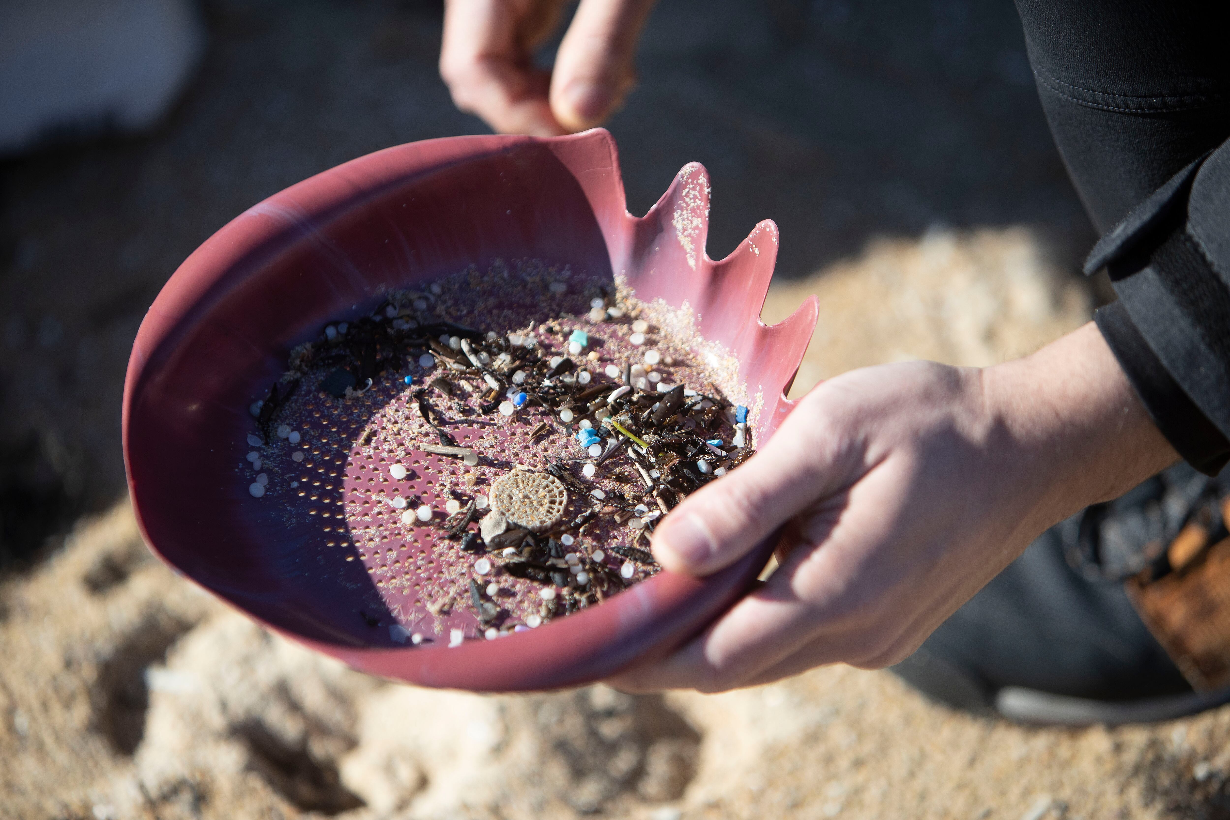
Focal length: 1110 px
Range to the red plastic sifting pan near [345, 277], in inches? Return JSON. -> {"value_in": 14.9}
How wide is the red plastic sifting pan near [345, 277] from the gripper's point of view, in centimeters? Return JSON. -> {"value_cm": 22.0}
